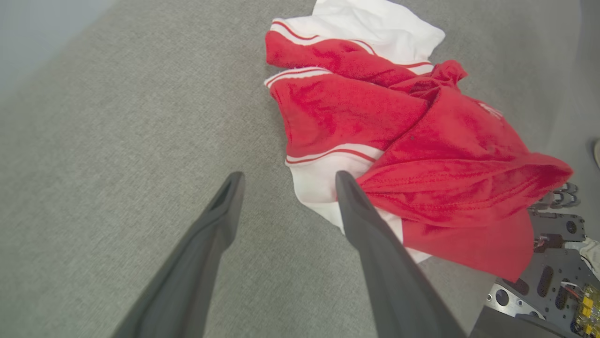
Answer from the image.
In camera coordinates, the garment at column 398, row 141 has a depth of 6 inches.
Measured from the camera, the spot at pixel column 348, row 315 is 7 inches away.
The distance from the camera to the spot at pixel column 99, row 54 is 9 inches.
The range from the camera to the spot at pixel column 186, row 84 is 8 inches.
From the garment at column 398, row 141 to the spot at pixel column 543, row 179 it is 4 inches.
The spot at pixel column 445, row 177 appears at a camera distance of 6 inches.
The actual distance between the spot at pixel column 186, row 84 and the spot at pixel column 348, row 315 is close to 10 inches.
